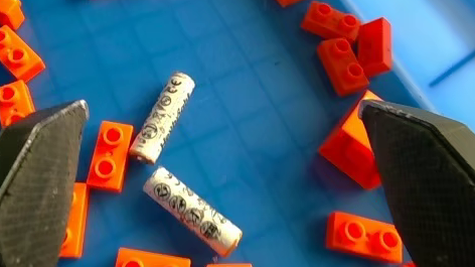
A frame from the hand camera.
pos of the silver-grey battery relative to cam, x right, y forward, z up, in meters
[-0.011, 0.176, -0.043]
